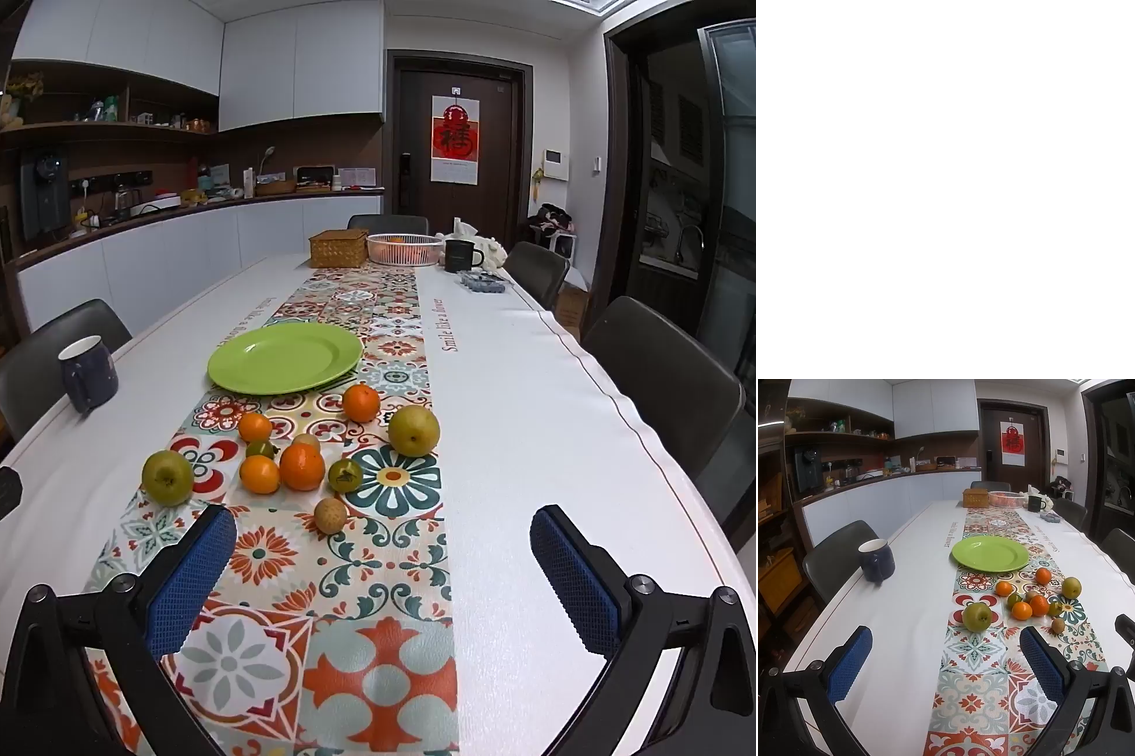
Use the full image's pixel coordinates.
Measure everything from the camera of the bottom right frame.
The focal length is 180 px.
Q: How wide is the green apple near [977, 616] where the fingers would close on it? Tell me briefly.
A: Probably around 49 mm.
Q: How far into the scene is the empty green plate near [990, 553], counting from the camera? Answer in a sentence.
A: It's 506 mm away.
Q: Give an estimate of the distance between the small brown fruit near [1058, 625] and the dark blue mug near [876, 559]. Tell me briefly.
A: roughly 392 mm
